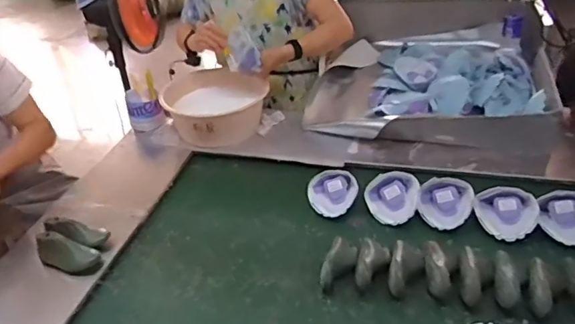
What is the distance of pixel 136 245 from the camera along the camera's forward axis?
1145 mm

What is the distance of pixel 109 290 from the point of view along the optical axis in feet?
3.43

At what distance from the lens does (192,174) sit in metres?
1.36

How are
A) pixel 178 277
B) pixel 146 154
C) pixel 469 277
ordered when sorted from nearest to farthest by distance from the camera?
pixel 469 277 < pixel 178 277 < pixel 146 154

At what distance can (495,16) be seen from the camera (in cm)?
173.3

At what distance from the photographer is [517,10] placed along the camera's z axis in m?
1.68

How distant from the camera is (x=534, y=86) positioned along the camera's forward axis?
1.49 meters

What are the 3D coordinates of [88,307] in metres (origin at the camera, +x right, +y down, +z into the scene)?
(-0.392, 0.287, 1.015)

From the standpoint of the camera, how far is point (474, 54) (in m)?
1.77

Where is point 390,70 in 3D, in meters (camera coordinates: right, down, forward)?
(0.316, -0.280, 1.575)

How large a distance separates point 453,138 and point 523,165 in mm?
186

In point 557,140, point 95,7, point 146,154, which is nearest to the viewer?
point 557,140

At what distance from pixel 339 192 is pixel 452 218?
26.0cm

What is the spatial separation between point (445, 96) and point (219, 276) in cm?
88.5

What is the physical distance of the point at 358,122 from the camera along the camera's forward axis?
4.503 ft

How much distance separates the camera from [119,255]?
43.39 inches

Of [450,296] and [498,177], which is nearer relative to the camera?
[450,296]

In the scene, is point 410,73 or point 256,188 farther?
point 410,73

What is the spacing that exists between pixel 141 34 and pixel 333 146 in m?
0.78

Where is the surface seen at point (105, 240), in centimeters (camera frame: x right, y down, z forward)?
(-39.0, 16.9, 110.5)

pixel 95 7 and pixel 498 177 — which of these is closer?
pixel 498 177

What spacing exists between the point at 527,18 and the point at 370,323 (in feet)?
4.00

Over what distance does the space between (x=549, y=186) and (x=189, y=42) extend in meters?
1.04
